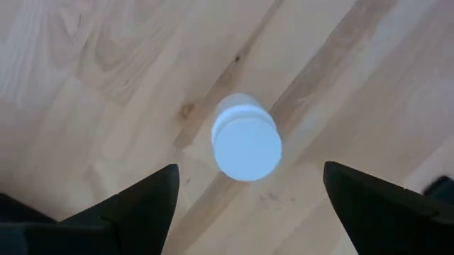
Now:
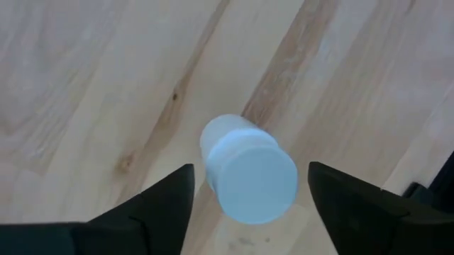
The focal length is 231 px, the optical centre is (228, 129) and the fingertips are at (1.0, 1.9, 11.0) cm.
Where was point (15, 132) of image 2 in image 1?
[108, 69]
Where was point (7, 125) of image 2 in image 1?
[103, 63]
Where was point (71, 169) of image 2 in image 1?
[144, 107]
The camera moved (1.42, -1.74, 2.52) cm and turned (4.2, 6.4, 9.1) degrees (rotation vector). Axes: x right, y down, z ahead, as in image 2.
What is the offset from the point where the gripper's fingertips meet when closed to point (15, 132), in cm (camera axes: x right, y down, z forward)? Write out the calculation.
Same point in image 1: (108, 69)
Lens distortion: small
Corrected for the turn = (108, 69) rotated by (-4.2, -6.4, -9.1) degrees = (68, 106)
Disparity in x = 68 - 15 = 53 px
Pixels from centre = 68 - 228 = -160 px
Depth = (focal length * move right - pixels from centre * move ahead) / disparity = (231 * 1.42 - (-160) * 2.52) / 53 = (328.02 - (-403.2)) / 53 = 731.22 / 53 = 13.8 cm
Right of the camera: about -13.0 cm
Down from the camera: about 0.1 cm
From the fingertips = (right, down, depth) - fingertips = (-13.0, 0.1, 13.8) - (1.0, 1.9, 11.0) = (-14.0, -1.8, 2.8) cm
Between the fingers? no
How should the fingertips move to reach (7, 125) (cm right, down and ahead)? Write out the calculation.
Same point in image 1: (103, 63)
Lens distortion: small
Corrected for the turn = (103, 63) rotated by (-4.2, -6.4, -9.1) degrees = (61, 101)
Disparity in x = 61 - 7 = 54 px
Pixels from centre = 61 - 228 = -167 px
Depth = (focal length * move right - pixels from centre * move ahead) / disparity = (231 * 1.42 - (-167) * 2.52) / 54 = (328.02 - (-420.84)) / 54 = 748.86 / 54 = 13.9 cm
Right of the camera: about -13.5 cm
Down from the camera: about -0.3 cm
From the fingertips = (right, down, depth) - fingertips = (-13.5, -0.3, 13.9) - (1.0, 1.9, 11.0) = (-14.5, -2.2, 2.9) cm
Between the fingers? no
